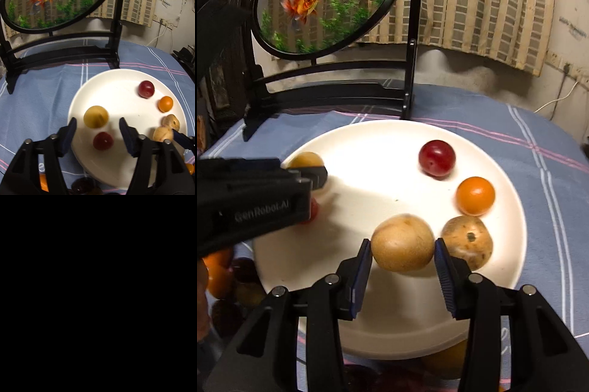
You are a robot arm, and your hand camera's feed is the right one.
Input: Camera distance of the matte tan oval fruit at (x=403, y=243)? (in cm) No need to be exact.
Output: 10
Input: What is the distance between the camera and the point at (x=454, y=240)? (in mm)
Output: 126
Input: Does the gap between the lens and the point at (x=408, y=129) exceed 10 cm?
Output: Yep
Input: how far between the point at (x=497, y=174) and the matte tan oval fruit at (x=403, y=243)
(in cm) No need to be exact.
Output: 14
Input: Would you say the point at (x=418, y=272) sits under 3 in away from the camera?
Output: Nope
